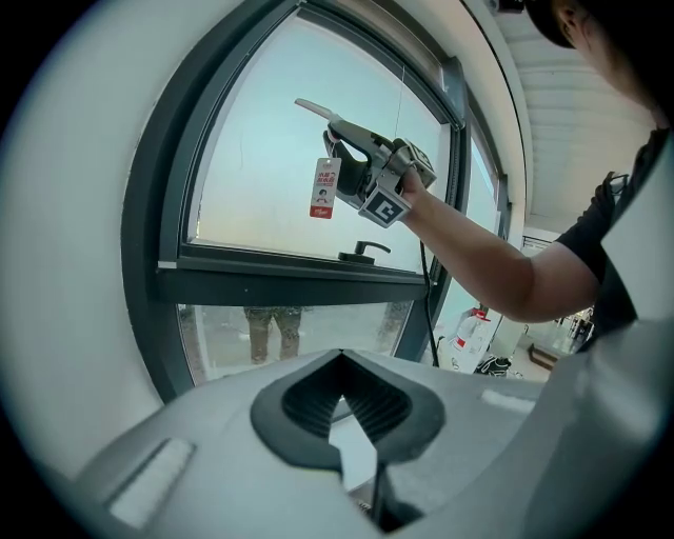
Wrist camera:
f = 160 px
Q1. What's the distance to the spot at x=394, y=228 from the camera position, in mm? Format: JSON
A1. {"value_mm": 514}

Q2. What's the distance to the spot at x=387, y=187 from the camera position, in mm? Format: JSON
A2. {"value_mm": 193}

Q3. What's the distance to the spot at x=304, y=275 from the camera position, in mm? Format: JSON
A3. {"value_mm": 312}

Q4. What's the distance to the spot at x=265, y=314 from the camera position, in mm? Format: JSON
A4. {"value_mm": 390}

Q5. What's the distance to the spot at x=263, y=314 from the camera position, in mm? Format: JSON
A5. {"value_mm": 388}

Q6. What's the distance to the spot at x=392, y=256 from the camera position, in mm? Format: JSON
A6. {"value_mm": 534}

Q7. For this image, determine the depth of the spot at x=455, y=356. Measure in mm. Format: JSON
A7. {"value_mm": 1137}

